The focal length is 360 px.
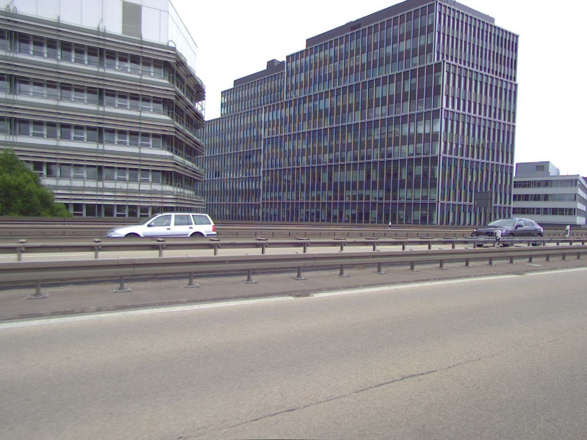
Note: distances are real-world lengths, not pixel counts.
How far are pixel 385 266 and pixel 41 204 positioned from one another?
2512cm

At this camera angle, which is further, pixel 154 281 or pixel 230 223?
pixel 230 223

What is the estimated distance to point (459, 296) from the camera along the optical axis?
7.59 metres

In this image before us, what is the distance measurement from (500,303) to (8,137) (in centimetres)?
4692

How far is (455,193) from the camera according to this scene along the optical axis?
71.9 metres

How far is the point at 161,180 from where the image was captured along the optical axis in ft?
144

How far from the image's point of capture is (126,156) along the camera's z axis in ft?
140

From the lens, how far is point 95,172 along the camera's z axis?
41292 mm

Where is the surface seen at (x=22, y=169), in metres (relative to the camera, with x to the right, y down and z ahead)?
(-18.70, -3.35, 24.22)

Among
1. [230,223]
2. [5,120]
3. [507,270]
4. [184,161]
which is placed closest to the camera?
[507,270]

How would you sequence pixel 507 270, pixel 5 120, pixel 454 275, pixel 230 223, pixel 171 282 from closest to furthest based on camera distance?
pixel 171 282 → pixel 454 275 → pixel 507 270 → pixel 230 223 → pixel 5 120

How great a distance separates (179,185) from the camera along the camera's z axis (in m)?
50.7

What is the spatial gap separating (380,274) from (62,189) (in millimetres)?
40217

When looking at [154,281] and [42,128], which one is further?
[42,128]

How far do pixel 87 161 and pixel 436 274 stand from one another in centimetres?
4216

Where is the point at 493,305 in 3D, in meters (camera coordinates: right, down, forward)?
(3.71, 1.53, 6.85)

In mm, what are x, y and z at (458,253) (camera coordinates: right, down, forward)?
(5154, 1026, 11550)

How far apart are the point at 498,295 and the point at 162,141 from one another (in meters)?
43.7

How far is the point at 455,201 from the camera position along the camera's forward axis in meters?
71.7

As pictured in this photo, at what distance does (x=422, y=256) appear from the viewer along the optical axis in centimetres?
1063

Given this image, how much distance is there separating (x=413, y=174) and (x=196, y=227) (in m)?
64.6

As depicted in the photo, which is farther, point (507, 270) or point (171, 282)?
point (507, 270)

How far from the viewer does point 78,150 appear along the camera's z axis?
39155 mm
